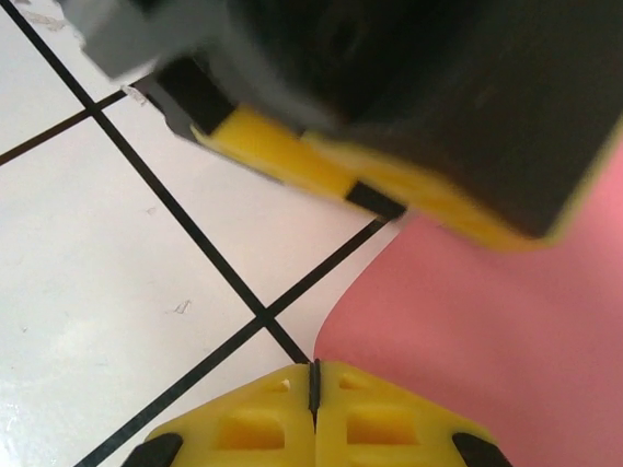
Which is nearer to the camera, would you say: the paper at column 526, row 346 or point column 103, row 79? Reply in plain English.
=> I'd say the paper at column 526, row 346.
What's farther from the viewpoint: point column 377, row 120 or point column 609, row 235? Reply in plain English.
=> Probably point column 609, row 235.
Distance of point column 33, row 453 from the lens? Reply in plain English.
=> 115 millimeters or so.
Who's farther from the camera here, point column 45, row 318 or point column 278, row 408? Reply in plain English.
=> That's point column 45, row 318.
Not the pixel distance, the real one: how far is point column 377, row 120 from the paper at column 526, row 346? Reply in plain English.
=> approx 121 millimeters
